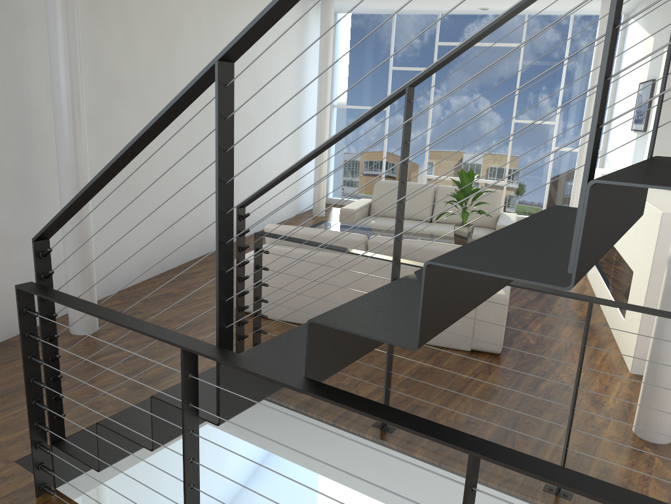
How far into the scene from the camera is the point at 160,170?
4.16 meters

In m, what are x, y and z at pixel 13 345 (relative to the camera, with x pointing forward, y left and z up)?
(2.97, 1.64, -0.40)

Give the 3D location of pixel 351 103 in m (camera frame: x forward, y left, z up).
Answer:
(7.55, -0.21, 2.13)

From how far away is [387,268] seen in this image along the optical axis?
321cm

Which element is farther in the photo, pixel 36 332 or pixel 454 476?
pixel 454 476

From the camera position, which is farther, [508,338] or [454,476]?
[508,338]

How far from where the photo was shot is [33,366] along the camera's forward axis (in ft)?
5.79

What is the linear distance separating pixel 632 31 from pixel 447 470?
5668 mm

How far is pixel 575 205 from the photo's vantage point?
6.07m

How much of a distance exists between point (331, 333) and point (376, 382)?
1.57m

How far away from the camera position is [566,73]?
6.74 meters

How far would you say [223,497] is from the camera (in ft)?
18.9

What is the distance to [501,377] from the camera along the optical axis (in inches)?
114

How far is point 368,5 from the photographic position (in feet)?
21.8

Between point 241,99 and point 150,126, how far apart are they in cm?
409

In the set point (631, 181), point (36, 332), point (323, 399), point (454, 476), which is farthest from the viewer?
point (454, 476)

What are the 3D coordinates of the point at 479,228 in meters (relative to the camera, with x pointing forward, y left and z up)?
(5.46, -1.35, 0.36)

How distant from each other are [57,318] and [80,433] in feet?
5.36

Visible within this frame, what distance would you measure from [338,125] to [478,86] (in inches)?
71.9

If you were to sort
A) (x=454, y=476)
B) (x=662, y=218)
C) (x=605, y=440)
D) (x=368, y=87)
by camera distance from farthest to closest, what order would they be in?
(x=368, y=87) → (x=662, y=218) → (x=605, y=440) → (x=454, y=476)

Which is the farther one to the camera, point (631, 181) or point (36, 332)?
point (36, 332)

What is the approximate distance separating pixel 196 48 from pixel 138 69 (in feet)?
2.53

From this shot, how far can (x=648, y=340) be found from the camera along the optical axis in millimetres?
2951
